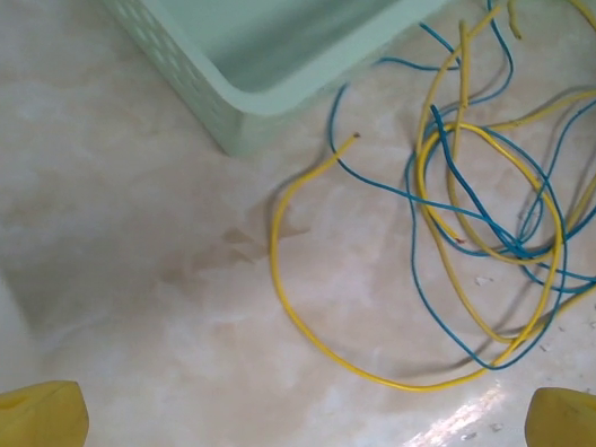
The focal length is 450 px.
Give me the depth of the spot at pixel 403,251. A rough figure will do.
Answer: 0.25 metres.
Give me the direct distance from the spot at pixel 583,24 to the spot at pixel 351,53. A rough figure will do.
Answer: 0.23 metres.
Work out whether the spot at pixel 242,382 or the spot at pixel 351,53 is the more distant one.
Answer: The spot at pixel 242,382.
